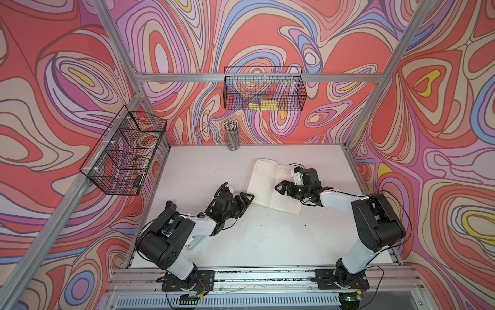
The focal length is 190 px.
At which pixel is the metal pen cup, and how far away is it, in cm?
(231, 129), 107.7 cm
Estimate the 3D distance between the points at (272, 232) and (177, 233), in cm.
51.9
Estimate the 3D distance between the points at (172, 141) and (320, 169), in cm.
94.4
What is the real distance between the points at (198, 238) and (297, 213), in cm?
47.9
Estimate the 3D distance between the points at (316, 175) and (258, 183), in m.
0.32
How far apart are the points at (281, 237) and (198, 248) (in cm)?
37.4
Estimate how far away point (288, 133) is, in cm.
120.3
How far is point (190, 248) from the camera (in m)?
0.81
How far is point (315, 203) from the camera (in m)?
0.73
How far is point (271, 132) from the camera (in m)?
1.20
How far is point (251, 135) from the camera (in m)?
1.21
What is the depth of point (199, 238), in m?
0.83
